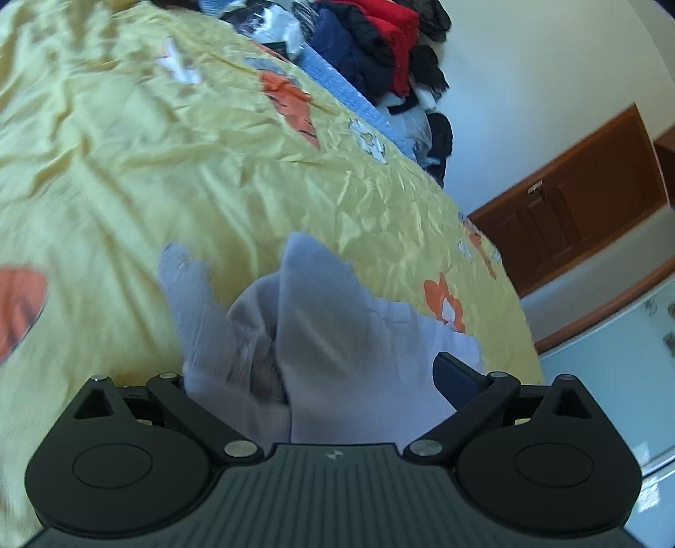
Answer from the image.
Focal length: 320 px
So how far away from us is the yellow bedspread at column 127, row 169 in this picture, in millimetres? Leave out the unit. 136
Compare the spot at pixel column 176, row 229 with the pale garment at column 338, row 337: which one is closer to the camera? spot at pixel column 176, row 229
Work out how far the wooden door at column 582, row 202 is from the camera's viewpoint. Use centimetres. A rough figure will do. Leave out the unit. 174
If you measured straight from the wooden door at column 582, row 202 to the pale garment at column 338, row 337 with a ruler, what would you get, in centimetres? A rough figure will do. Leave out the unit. 249
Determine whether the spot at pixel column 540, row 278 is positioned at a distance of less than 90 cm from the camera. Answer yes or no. No
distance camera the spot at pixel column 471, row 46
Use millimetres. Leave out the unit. 1385
